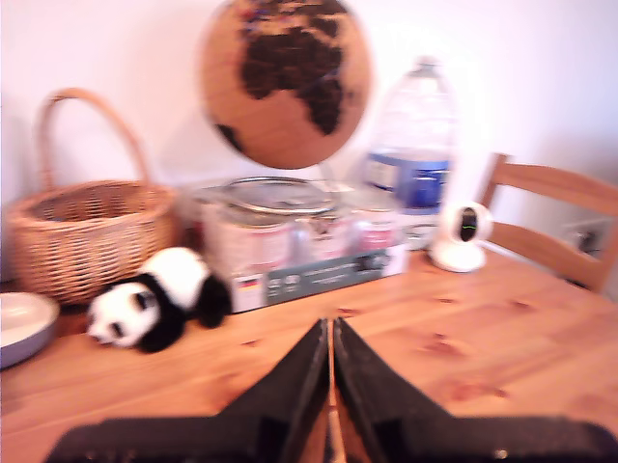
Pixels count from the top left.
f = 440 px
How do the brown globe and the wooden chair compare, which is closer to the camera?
the brown globe
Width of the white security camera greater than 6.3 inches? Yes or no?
no
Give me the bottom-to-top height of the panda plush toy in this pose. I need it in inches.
about 2.9 inches
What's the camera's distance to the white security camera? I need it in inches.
about 29.7 inches
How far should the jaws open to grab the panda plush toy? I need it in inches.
about 3.7 inches
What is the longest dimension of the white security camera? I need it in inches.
about 4.8 inches
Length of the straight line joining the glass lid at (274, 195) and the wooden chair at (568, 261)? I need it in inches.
about 22.4 inches
